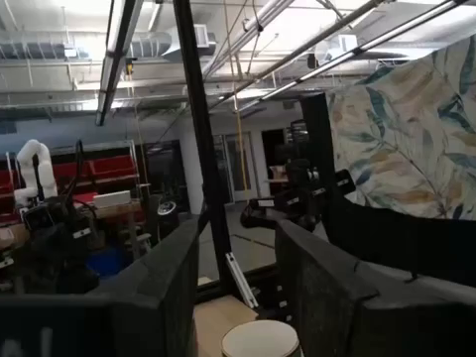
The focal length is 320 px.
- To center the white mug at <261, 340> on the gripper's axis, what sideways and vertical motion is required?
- Shift 4.6 centimetres right and 25.3 centimetres down.
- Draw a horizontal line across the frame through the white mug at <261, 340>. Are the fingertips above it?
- Yes.
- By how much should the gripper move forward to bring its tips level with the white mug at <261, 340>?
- Approximately 19.8 centimetres.
